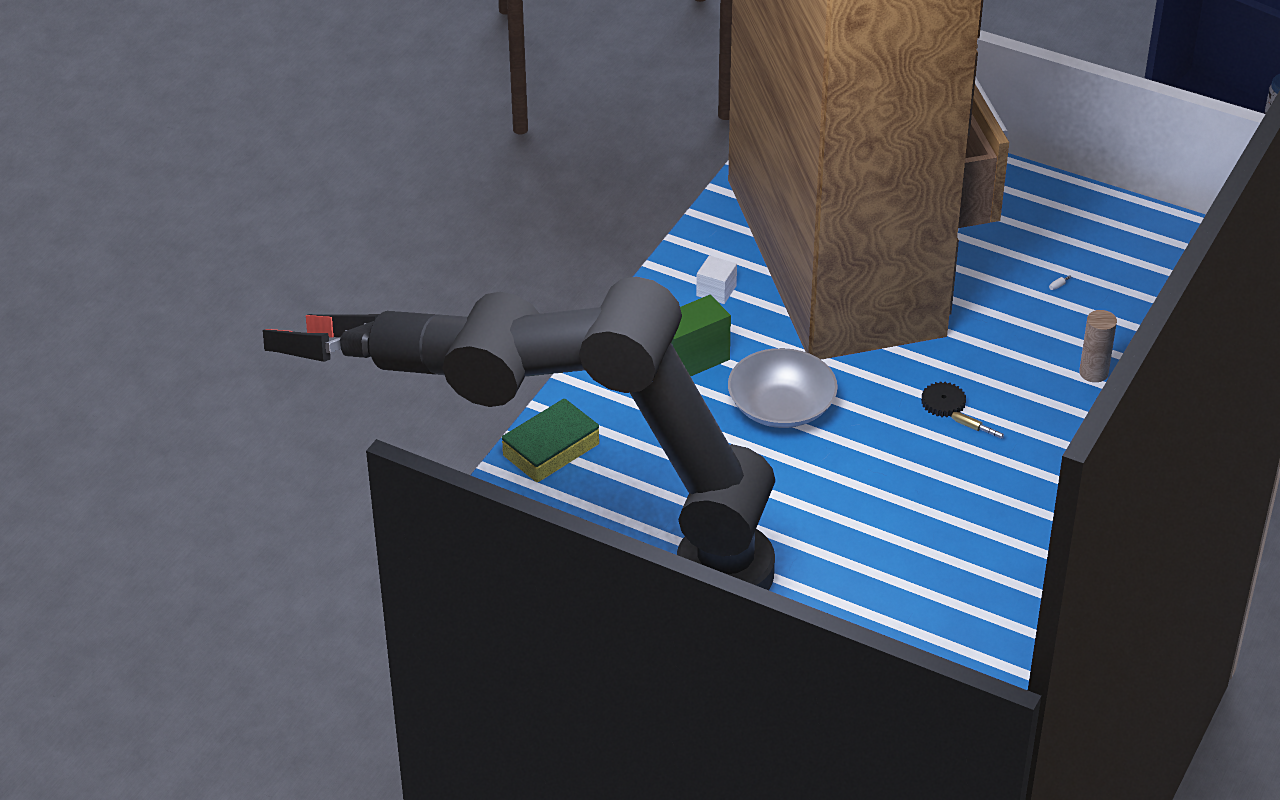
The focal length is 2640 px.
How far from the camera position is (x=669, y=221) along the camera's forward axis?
183.43 inches

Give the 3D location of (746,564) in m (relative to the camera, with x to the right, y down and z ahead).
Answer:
(0.115, 0.178, 2.851)

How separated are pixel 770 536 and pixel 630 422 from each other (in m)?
0.24

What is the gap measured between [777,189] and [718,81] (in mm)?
1839

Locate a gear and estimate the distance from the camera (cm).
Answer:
(943, 399), 308.4 cm

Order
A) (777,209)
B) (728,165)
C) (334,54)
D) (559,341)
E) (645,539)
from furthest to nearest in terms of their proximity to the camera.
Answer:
(334,54), (728,165), (777,209), (645,539), (559,341)

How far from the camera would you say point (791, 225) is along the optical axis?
311.6 cm

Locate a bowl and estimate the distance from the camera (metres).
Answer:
(782, 387), 3.108 metres

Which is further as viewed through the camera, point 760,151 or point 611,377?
point 760,151

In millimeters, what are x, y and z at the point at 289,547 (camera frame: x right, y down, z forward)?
(-543, 229, 4090)

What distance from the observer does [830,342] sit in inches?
123.35

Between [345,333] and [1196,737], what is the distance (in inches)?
61.30

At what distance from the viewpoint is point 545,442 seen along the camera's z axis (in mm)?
3003

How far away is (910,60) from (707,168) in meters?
1.90

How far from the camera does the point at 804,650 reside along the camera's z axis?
2.62 meters

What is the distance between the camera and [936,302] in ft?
10.28

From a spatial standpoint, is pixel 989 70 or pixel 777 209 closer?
pixel 777 209

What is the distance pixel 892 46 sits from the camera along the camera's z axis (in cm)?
285.3

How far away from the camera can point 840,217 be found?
3.00 meters
